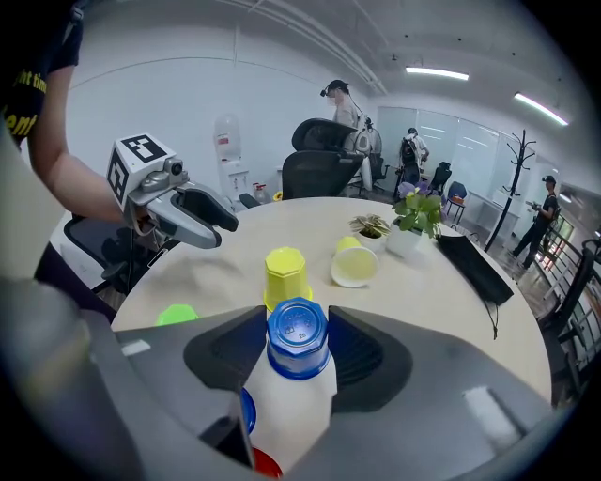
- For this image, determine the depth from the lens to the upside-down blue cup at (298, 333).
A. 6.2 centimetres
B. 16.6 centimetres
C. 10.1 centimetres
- C
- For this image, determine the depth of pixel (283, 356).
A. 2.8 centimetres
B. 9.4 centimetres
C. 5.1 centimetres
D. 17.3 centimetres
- B
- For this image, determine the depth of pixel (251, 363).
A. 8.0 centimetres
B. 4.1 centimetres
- A
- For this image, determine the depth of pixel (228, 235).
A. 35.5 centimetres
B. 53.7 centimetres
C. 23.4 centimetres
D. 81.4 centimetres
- A
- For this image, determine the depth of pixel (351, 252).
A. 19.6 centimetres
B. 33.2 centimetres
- A
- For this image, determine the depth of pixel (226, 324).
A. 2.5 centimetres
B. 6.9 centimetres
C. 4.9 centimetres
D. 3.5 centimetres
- B
